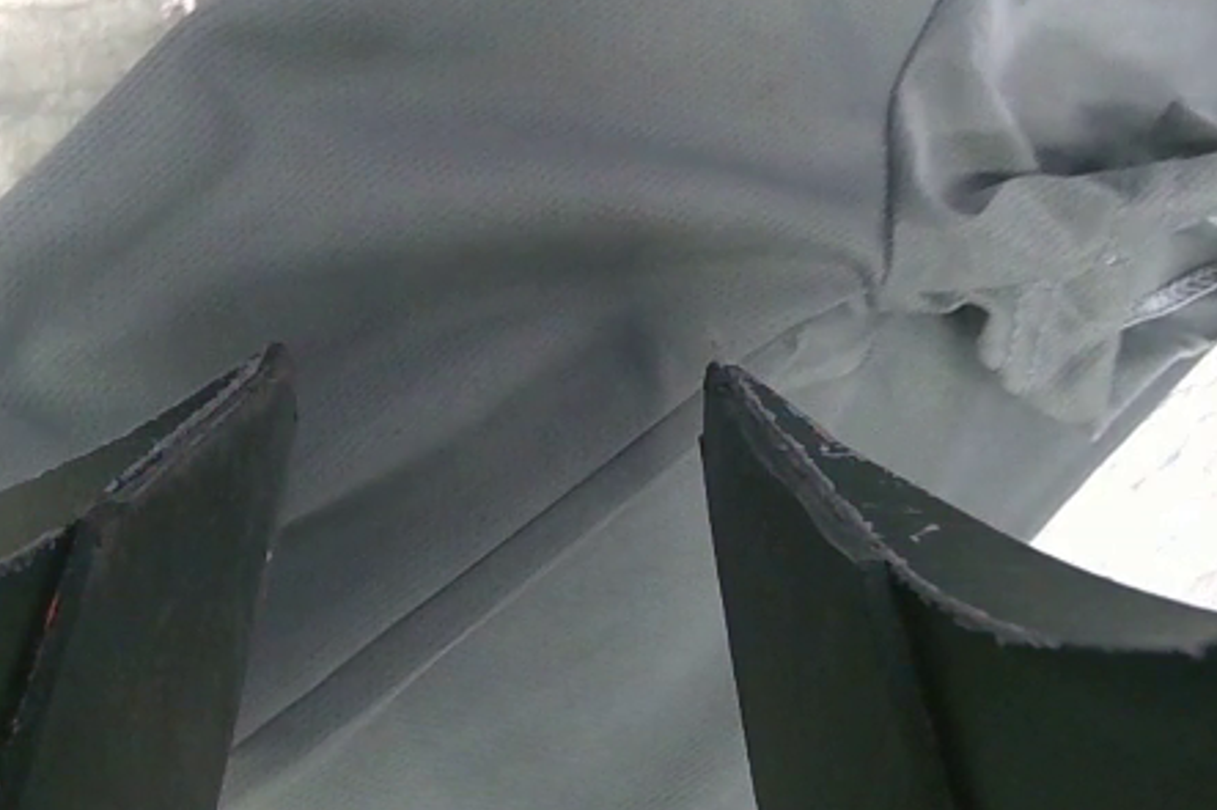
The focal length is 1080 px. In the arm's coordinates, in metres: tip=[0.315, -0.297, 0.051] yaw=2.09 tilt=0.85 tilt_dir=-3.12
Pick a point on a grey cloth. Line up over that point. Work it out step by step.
Grey cloth: at (910, 39)
Going straight down, the gripper lands at: (421, 339)
Gap right in the image ≈ 0.097 m
Gap up in the image ≈ 0.049 m
Image right, in the arm's axes = (cos(yaw), sin(yaw)) = (cos(2.09), sin(2.09)) = (-0.496, 0.868)
Image up, in the arm's axes = (-sin(yaw), cos(yaw)) = (-0.868, -0.496)
Move = gap right × image right + gap up × image up = 0.097 × (-0.496, 0.868) + 0.049 × (-0.868, -0.496) = (-0.091, 0.060) m
New position = tip + move = (0.315, -0.297) + (-0.091, 0.060) = (0.224, -0.237) m
Length of the move = √((-0.091)² + 0.060²) = 0.109 m
Already lined up (within 0.02 m)? 0.109 ≥ 0.02, so no
